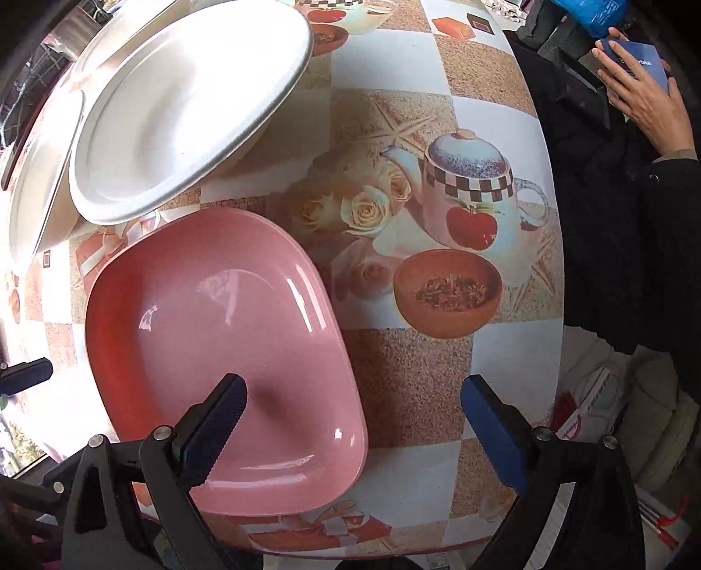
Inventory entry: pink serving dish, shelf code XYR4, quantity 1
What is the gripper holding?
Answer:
Nothing; its jaws are open
Say which is nearer to the lens: point [489, 428] or point [161, 339].
Answer:
point [489, 428]
the depth at the pink plate located at [228, 364]?
Answer:
12.4 cm
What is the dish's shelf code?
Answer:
XYR4
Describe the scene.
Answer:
A pink dish and several white bowls sit on a table with a patterned checkered cloth showing teapots, roses and starfish. Two dark gripper fingers reach in from the bottom edge. At the upper right, a person in dark clothing holds a blue object.
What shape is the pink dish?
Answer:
Square with rounded corners
